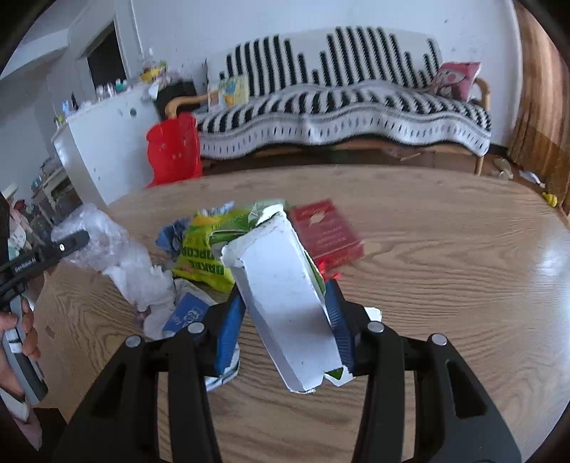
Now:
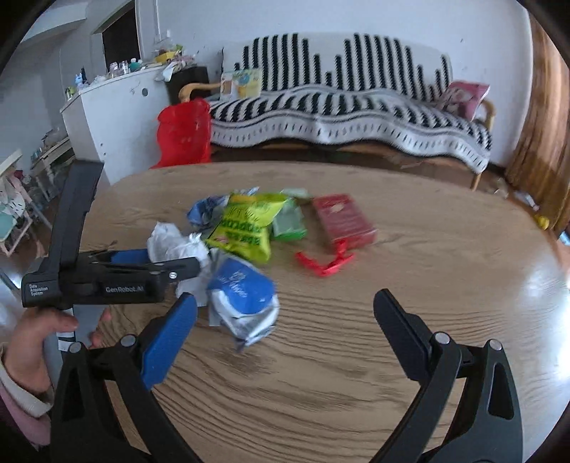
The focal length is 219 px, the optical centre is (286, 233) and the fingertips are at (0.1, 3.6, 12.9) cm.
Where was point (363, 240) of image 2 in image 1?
[349, 255]
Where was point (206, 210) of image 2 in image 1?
[176, 234]
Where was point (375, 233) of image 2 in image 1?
[363, 244]
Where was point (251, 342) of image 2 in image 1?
[212, 387]
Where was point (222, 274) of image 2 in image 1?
[177, 313]
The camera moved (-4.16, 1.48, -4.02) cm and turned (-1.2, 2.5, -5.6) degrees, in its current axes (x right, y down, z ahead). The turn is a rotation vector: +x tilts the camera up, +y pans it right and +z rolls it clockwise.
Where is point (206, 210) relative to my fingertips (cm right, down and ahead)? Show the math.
Match in image 1: (176, 234)
Lens distortion: too large to triangulate
Depth ≈ 28.3 cm
Right of the camera ≈ -10.9 cm
Down from the camera ≈ -3.2 cm
From the fingertips = (right, down, depth) - fingertips = (-10.9, -3.2, 28.3) - (0.1, 3.6, 12.9) = (-11.0, -6.8, 15.4) cm
If I closed now, would that point be between the fingertips? no
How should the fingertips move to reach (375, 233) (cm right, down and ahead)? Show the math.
Match in image 1: (363, 244)
Lens distortion: too large to triangulate
Depth ≈ 24.6 cm
Right of the camera ≈ 10.6 cm
Down from the camera ≈ 0.0 cm
From the fingertips = (right, down, depth) - fingertips = (10.6, 0.0, 24.6) - (0.1, 3.6, 12.9) = (10.5, -3.6, 11.7) cm
If I closed now, would that point be between the fingertips? no
